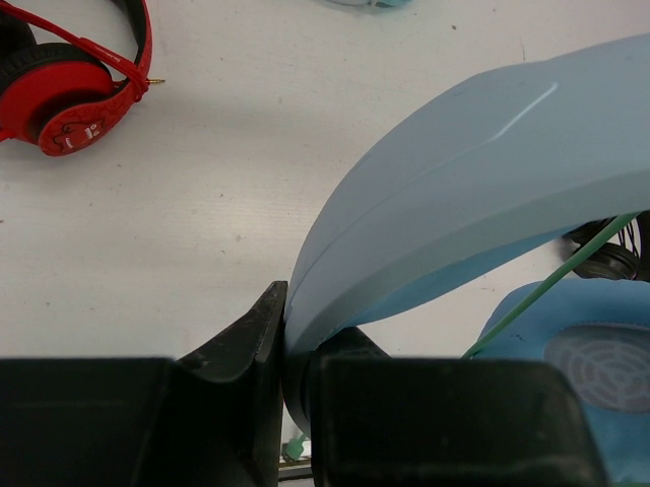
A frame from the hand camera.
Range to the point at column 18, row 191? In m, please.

About 0.337 m from the camera.

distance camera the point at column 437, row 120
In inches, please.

It's 3.1 in away.

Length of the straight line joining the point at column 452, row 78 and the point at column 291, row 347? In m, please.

About 0.488 m.

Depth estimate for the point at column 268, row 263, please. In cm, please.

Depth: 40.3 cm.

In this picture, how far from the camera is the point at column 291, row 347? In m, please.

I'd estimate 0.094 m.

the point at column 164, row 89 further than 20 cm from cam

yes

